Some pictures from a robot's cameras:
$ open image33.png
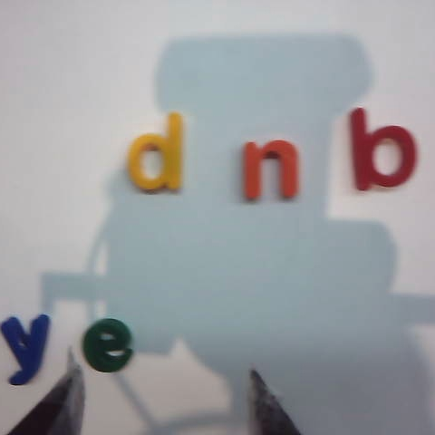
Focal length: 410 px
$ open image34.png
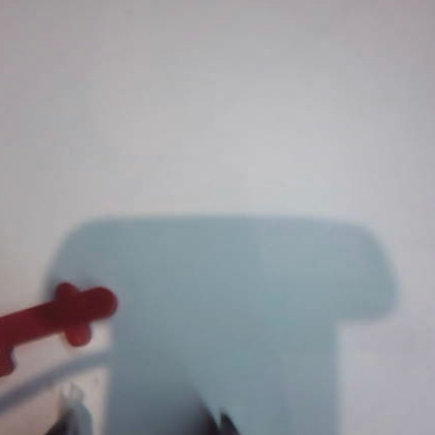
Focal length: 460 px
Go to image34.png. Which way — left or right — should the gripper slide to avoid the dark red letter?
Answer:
right
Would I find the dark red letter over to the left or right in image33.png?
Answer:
right
